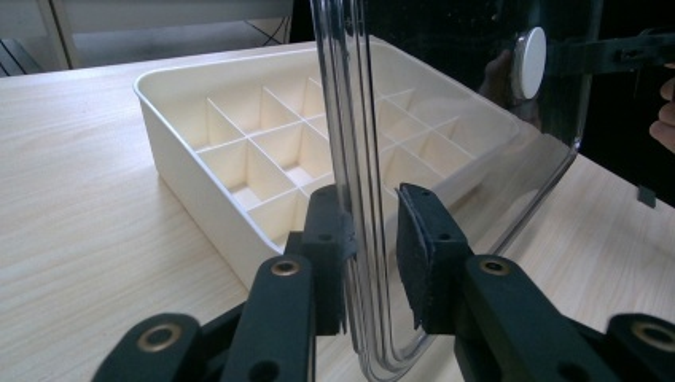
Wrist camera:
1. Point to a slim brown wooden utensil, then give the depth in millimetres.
I can't answer that: there isn't a slim brown wooden utensil in the photo.
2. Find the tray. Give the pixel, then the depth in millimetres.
(198, 177), 213 millimetres
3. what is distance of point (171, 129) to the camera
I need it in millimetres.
Point (171, 129) sits about 217 millimetres away.
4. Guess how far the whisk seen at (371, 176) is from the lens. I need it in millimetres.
There isn't a whisk in this view.
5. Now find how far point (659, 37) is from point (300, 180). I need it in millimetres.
Just about 298 millimetres.
